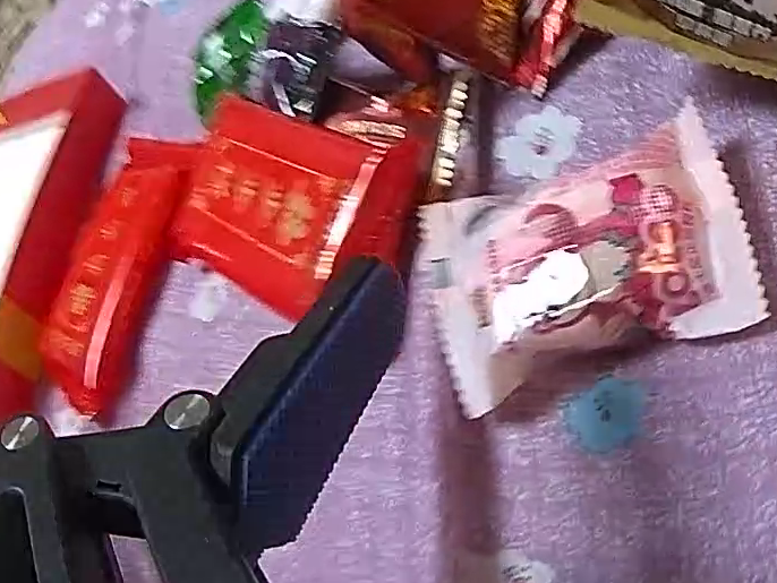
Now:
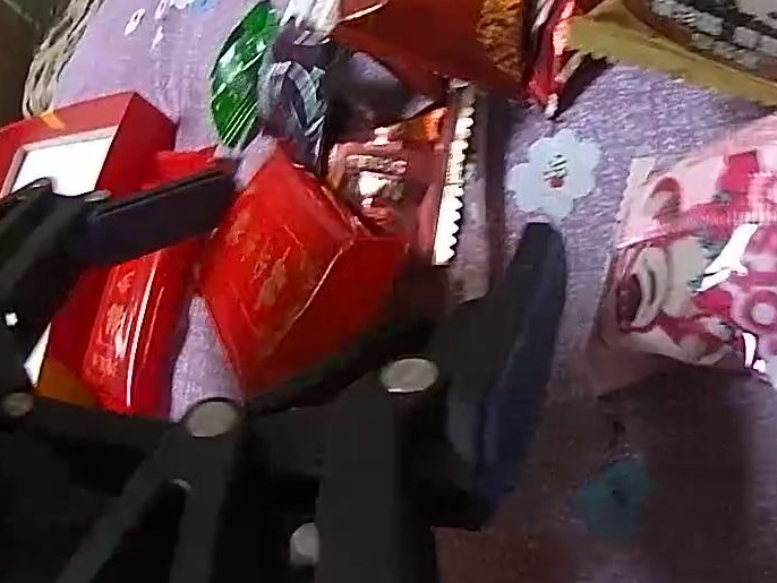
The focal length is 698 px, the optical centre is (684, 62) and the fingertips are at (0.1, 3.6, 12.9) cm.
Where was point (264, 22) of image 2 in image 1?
[252, 13]
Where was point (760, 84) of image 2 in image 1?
[732, 57]
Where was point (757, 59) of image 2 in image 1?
[730, 37]
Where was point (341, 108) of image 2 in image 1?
[333, 88]
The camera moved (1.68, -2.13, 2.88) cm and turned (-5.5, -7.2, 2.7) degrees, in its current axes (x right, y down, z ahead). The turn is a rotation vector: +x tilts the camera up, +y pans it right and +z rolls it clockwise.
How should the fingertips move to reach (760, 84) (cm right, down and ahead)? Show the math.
In image 1: (732, 57)
Lens distortion: small
Corrected for the turn = (732, 57) rotated by (5.5, 7.2, -2.7) degrees = (820, -15)
Parallax in y = -15 - 84 = -99 px
Pixels from centre = -15 - 62 = -77 px
Depth = (focal length * move down - pixels from centre * move ahead) / parallax = (698 * (-2.13) - (-77) * 2.88) / (-99) = (-1486.74 - (-221.76)) / (-99) = -1264.98 / (-99) = 12.8 cm
Right of the camera = (x - centre x) * depth / focal length = (760 - 684) * 12.8 / 698 = 1.4 cm
Down from the camera = (y - centre y) * depth / focal length = (84 - 62) * 12.8 / 698 = 0.4 cm
From the fingertips = (right, down, depth) - fingertips = (1.4, 0.4, 12.8) - (0.1, 3.6, 12.9) = (1.3, -3.2, -0.1) cm
Is that point where the fingertips would close? no
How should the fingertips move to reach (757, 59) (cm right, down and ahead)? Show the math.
In image 1: (730, 37)
Lens distortion: small
Corrected for the turn = (730, 37) rotated by (5.5, 7.2, -2.7) degrees = (817, -36)
Parallax in y = -36 - 59 = -95 px
Pixels from centre = -36 - 62 = -98 px
Depth = (focal length * move down - pixels from centre * move ahead) / parallax = (698 * (-2.13) - (-98) * 2.88) / (-95) = (-1486.74 - (-282.24)) / (-95) = -1204.5 / (-95) = 12.7 cm
Right of the camera = (x - centre x) * depth / focal length = (757 - 684) * 12.7 / 698 = 1.3 cm
Down from the camera = (y - centre y) * depth / focal length = (59 - 62) * 12.7 / 698 = -0.1 cm
From the fingertips = (right, down, depth) - fingertips = (1.3, -0.1, 12.7) - (0.1, 3.6, 12.9) = (1.2, -3.7, -0.2) cm
Is that point where the fingertips would close? no
